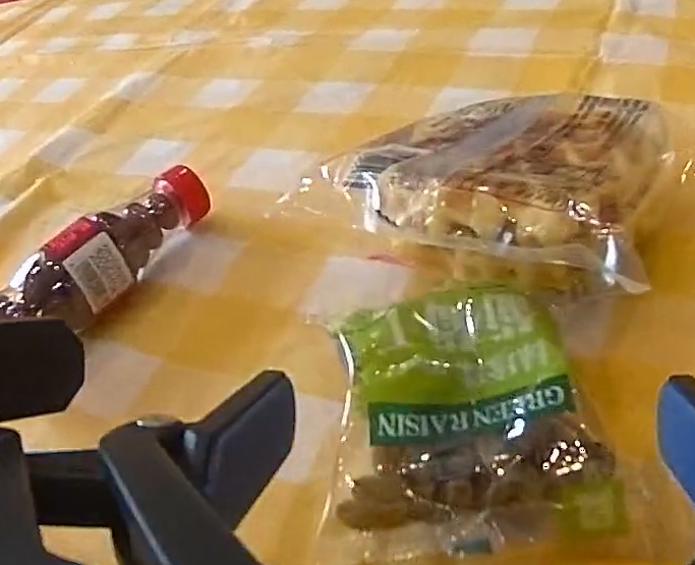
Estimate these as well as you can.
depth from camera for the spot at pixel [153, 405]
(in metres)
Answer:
0.216 metres
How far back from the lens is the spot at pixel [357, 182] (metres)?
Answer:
0.195 metres
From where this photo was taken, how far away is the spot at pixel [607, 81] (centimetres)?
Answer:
29.2 centimetres
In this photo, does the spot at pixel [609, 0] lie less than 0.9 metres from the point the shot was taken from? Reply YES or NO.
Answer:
YES
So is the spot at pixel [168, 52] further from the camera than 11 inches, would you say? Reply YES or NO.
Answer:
YES
